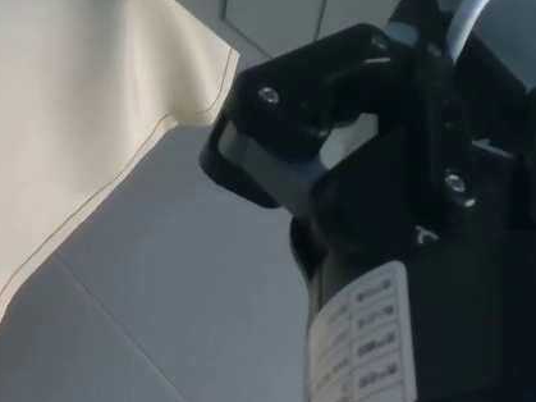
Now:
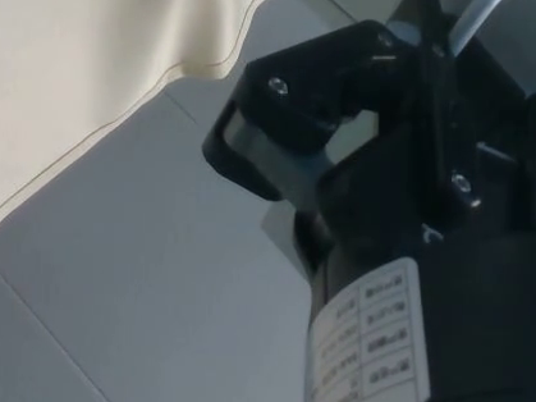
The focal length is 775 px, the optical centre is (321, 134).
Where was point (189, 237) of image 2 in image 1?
[276, 252]
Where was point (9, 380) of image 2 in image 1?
out of view
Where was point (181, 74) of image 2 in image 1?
[175, 123]
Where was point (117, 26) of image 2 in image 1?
[74, 94]
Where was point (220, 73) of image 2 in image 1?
[210, 115]
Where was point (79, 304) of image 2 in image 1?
[179, 326]
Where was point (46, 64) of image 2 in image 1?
[9, 143]
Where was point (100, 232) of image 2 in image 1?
[192, 254]
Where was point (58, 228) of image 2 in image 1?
[154, 254]
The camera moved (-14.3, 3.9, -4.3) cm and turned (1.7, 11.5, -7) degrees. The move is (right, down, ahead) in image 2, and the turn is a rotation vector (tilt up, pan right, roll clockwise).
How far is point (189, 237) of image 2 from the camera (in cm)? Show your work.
Match in image 1: (276, 252)
Lens distortion: small
Without the rotation = (276, 252) rotated by (-1.7, -11.5, 7) degrees = (99, 264)
Disparity in x = 99 − 189 = -90 px
Pixels from centre = 99 − 321 = -222 px
Depth = (focal length × move right − pixels from centre × move ahead) / disparity = (775 × (-14.3) − (-222) × (-4.3)) / (-90) = (-11082.5 − 954.6) / (-90) = -12037.1 / (-90) = 133.7 cm
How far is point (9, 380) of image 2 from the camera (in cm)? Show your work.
Match in image 1: out of view, so can't triangulate
Depth by eye ≈ 122.5 cm
